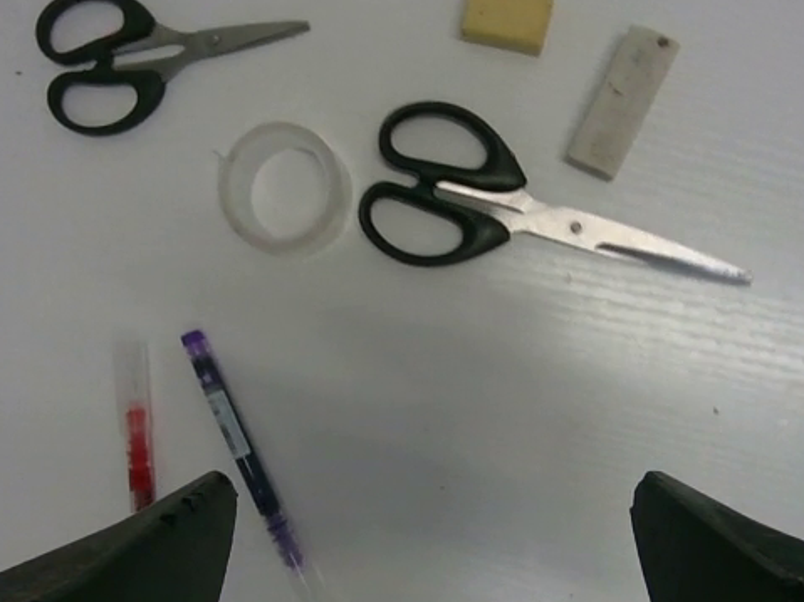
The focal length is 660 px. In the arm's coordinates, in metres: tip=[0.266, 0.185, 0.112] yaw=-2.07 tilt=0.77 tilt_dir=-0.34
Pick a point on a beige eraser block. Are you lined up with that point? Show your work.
Beige eraser block: at (509, 10)
Going straight down, the gripper lands at: (480, 415)
Offset right in the picture: about 0.012 m
Offset up in the picture: about 0.156 m
Picture right, in the arm's axes = (cos(yaw), sin(yaw)) = (cos(-2.07), sin(-2.07)) = (-0.479, -0.878)
Picture up, in the arm's axes = (-sin(yaw), cos(yaw)) = (0.878, -0.479)
Move = offset right * picture right + offset up * picture up = 0.012 * (-0.479, -0.878) + 0.156 * (0.878, -0.479) = (0.131, -0.085) m
New position = tip + move = (0.266, 0.185) + (0.131, -0.085) = (0.397, 0.100) m
Length of the move = sqrt(0.131^2 + (-0.085)^2) = 0.156 m
Lined up (within 0.02 m)? 0.156 >= 0.02, so no
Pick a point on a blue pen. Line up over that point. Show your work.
Blue pen: at (237, 438)
Going straight down, the gripper lands at: (480, 415)
Offset right in the picture: about -0.103 m
Offset up in the picture: about -0.011 m
Picture right, in the arm's axes = (cos(yaw), sin(yaw)) = (cos(-2.07), sin(-2.07)) = (-0.479, -0.878)
Picture up, in the arm's axes = (-sin(yaw), cos(yaw)) = (0.878, -0.479)
Move = offset right * picture right + offset up * picture up = -0.103 * (-0.479, -0.878) + (-0.011) * (0.878, -0.479) = (0.040, 0.096) m
New position = tip + move = (0.266, 0.185) + (0.040, 0.096) = (0.306, 0.281) m
Length of the move = sqrt(0.040^2 + 0.096^2) = 0.104 m
Lined up before moving (within 0.02 m)? 0.104 >= 0.02, so no
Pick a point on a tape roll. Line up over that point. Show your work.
Tape roll: at (271, 140)
Going straight down, the gripper lands at: (480, 415)
Offset right in the picture: about -0.086 m
Offset up in the picture: about 0.115 m
Picture right, in the arm's axes = (cos(yaw), sin(yaw)) = (cos(-2.07), sin(-2.07)) = (-0.479, -0.878)
Picture up, in the arm's axes = (-sin(yaw), cos(yaw)) = (0.878, -0.479)
Move = offset right * picture right + offset up * picture up = -0.086 * (-0.479, -0.878) + 0.115 * (0.878, -0.479) = (0.142, 0.020) m
New position = tip + move = (0.266, 0.185) + (0.142, 0.020) = (0.408, 0.205) m
Length of the move = sqrt(0.142^2 + 0.020^2) = 0.143 m
Lined up before moving (within 0.02 m)? 0.143 >= 0.02, so no
